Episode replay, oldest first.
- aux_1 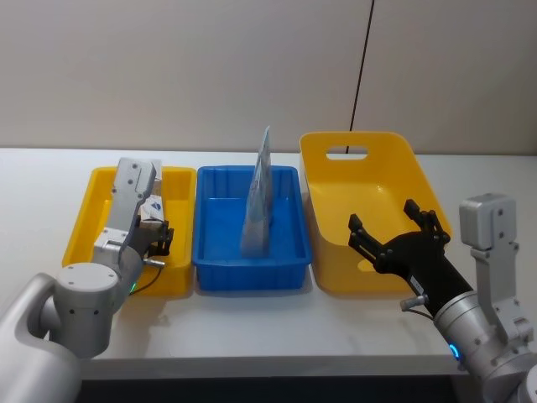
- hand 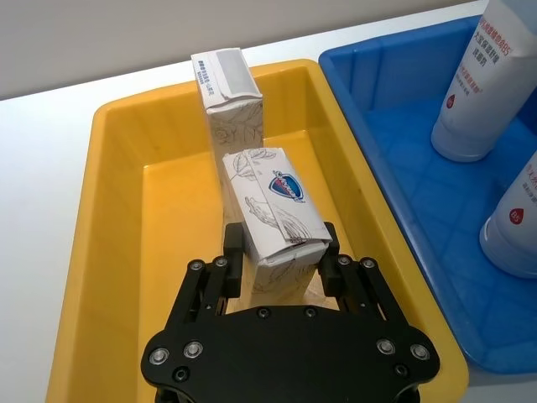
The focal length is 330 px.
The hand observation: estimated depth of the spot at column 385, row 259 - 6.8 inches
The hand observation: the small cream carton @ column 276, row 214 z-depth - 5.9 inches
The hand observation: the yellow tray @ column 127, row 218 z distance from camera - 9.7 inches
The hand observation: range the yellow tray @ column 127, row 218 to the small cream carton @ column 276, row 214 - 5.7 inches
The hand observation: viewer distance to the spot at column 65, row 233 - 11.0 inches
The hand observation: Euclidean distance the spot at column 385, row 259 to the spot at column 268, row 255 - 2.7 inches
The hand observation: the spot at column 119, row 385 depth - 7.3 inches
